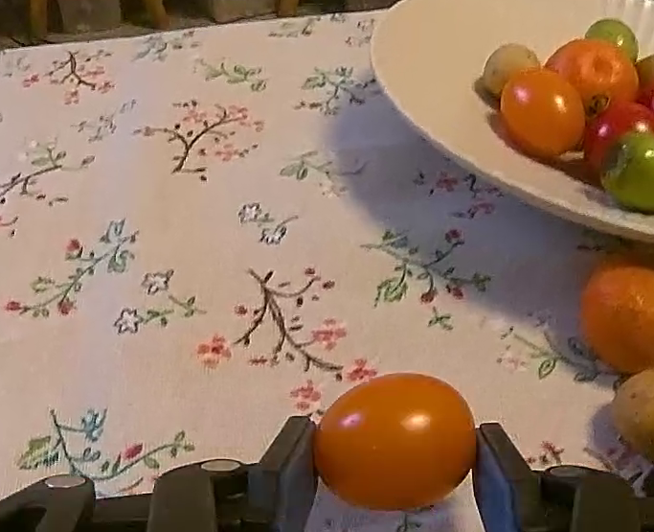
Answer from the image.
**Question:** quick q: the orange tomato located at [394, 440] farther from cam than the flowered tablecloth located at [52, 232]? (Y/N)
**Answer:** N.

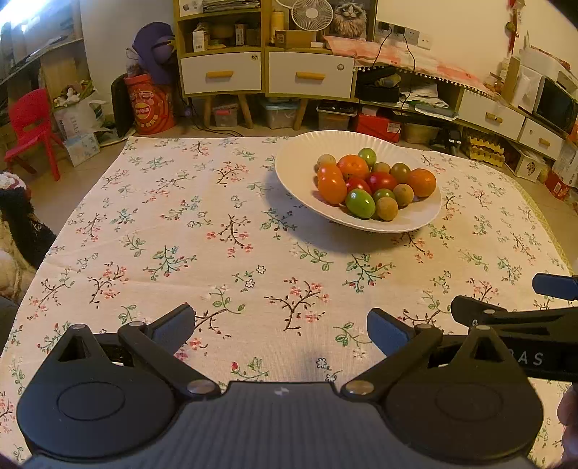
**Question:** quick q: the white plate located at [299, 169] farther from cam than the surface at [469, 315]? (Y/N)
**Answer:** Y.

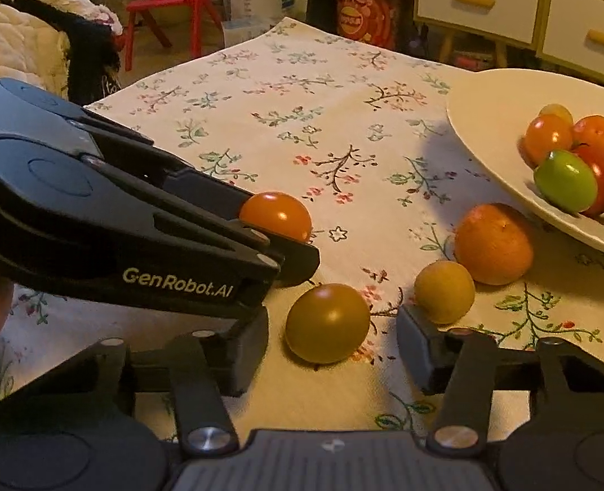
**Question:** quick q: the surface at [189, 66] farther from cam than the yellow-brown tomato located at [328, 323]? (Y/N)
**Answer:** Y.

